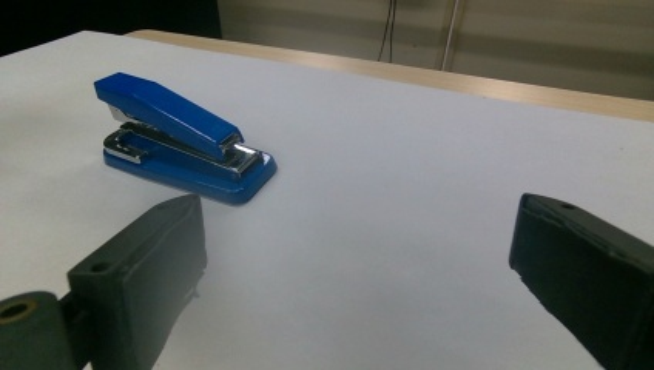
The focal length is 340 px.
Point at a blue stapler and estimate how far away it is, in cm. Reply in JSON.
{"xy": [176, 145], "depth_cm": 23.2}
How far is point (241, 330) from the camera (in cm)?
15.5
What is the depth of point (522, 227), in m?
0.087
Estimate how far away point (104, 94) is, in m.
0.233
